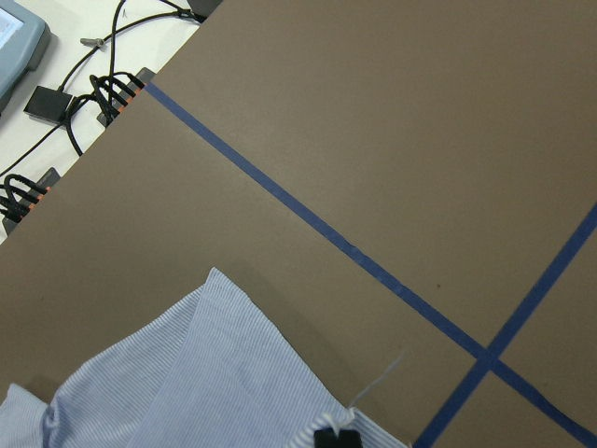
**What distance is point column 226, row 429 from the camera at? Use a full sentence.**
The z-distance from the camera to point column 226, row 429 is 32.8 centimetres.

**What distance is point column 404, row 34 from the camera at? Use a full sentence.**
The z-distance from the camera to point column 404, row 34 is 40.3 centimetres.

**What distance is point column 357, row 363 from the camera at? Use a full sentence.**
The z-distance from the camera to point column 357, row 363 is 32.7 centimetres.

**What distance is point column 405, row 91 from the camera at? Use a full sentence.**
The z-distance from the camera to point column 405, row 91 is 38.6 centimetres.

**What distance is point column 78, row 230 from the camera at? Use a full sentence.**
The z-distance from the camera to point column 78, row 230 is 41.2 centimetres.

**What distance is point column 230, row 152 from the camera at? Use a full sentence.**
The z-distance from the camera to point column 230, row 152 is 40.4 centimetres.

